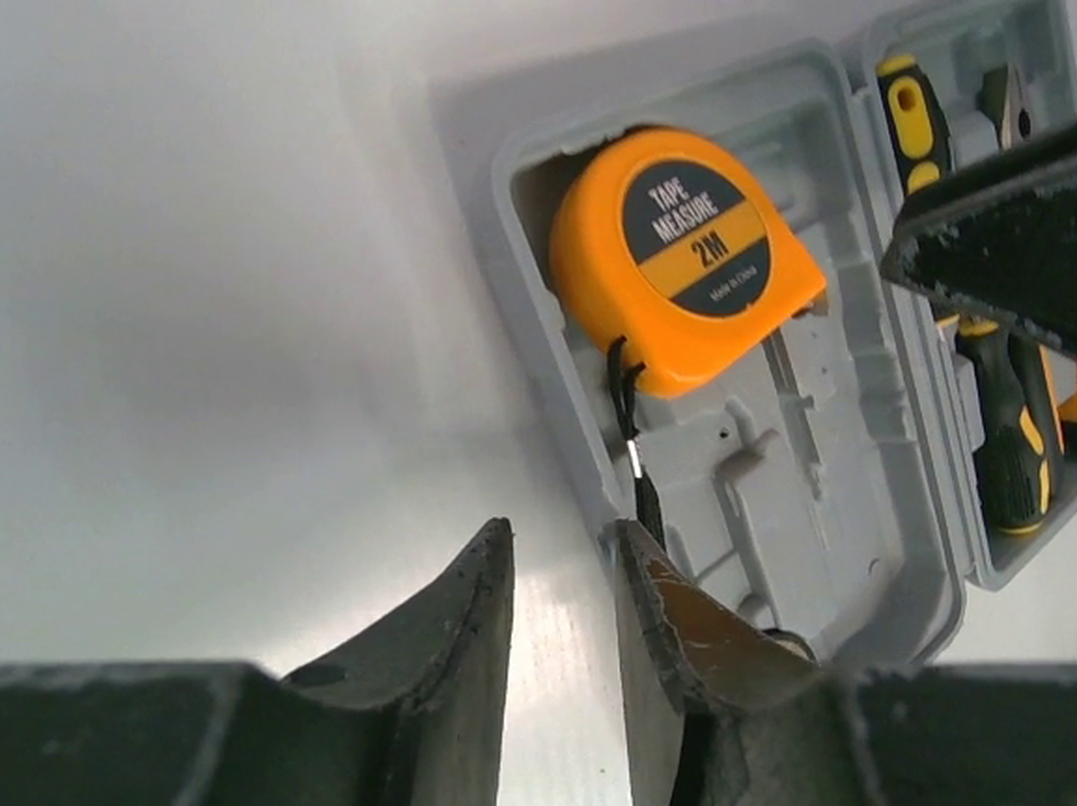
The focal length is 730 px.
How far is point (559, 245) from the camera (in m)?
0.17
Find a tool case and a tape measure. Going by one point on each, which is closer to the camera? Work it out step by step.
Tool case: pixel (814, 471), depth ~ 22.7 cm
Tape measure: pixel (676, 260), depth ~ 16.7 cm
Compare the depths: 16.7 < 22.7
Answer: tape measure
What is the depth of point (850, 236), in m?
0.22
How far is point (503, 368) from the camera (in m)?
0.18
